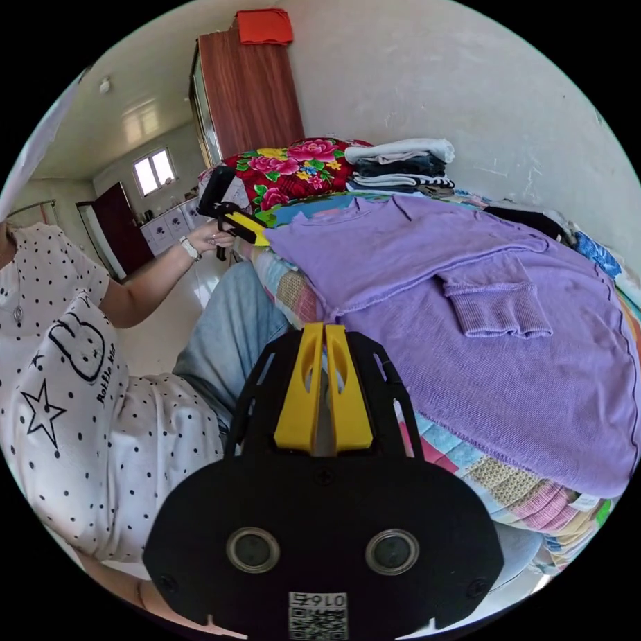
The depth of pixel (189, 375) is 33.2 cm.
Looking through the camera, pixel (468, 191) is about 64.3 cm away.
The segment joining pixel (468, 191) and pixel (189, 375) has a length of 124.3 cm.
Comparing how far pixel (285, 182) and pixel (195, 438) are from the camera, the nearer is pixel (195, 438).
Of pixel (317, 207) and pixel (270, 165), the one sitting further away is pixel (270, 165).
